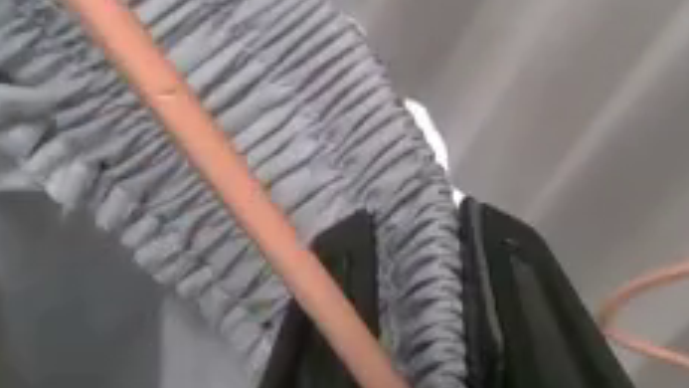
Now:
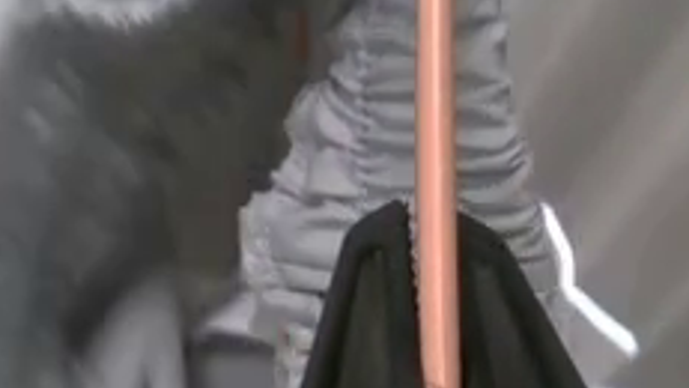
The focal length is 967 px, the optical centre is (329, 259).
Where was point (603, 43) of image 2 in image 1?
out of view
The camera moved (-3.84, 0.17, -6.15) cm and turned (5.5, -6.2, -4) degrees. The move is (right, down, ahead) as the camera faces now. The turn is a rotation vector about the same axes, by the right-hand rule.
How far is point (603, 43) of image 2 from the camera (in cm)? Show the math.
Same point in image 1: out of view, so can't triangulate
Estimated depth ≈ 138.7 cm
